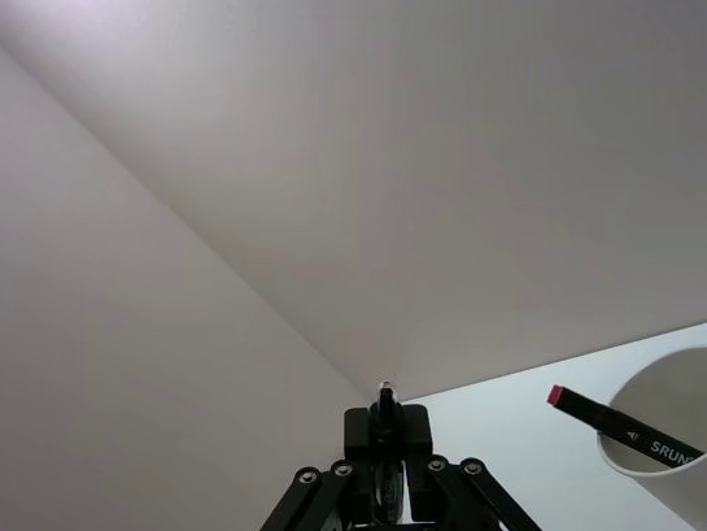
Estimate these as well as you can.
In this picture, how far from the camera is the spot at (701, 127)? I'd say 36.5 centimetres.
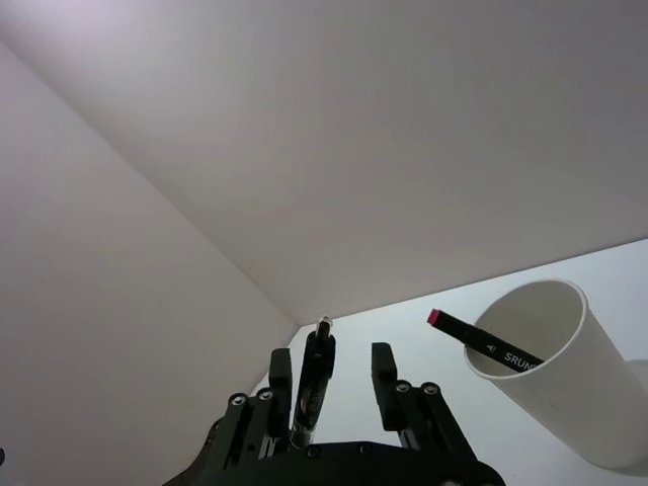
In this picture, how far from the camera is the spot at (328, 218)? I'd say 67.0 centimetres.
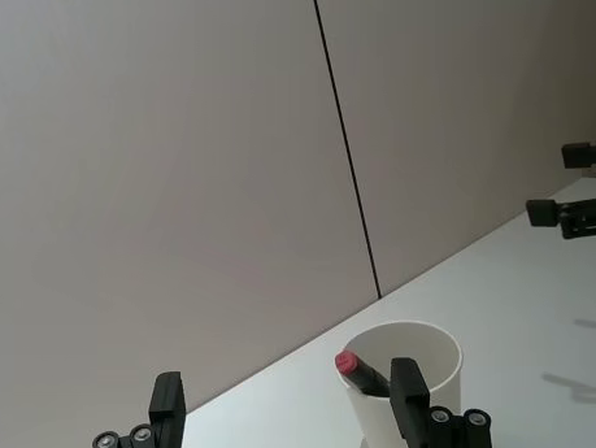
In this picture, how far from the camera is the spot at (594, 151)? I'd say 41.1 centimetres.
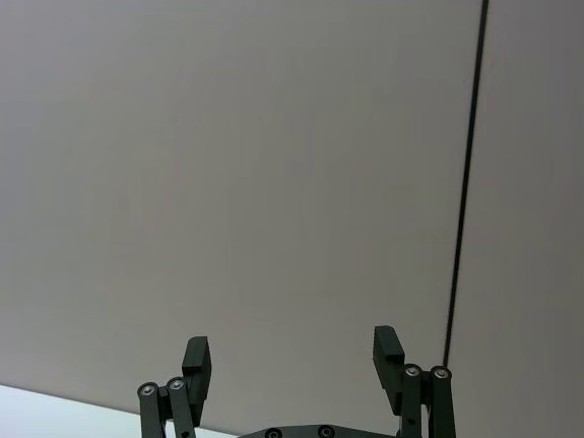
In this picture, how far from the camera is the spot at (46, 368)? I'd say 45.6 centimetres.
